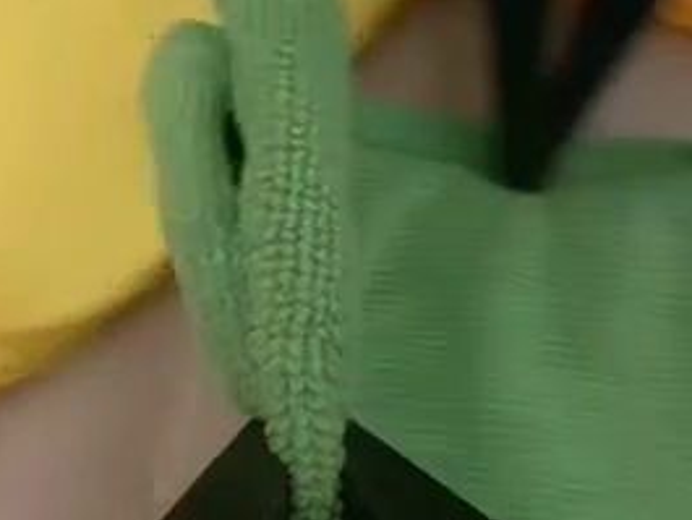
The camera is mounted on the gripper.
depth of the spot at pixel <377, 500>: 8.3 centimetres.
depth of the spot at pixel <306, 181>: 10.2 centimetres.
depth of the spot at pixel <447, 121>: 18.5 centimetres.
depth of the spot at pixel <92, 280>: 16.9 centimetres.
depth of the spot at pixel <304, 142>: 10.4 centimetres.
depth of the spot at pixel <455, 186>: 17.8 centimetres.
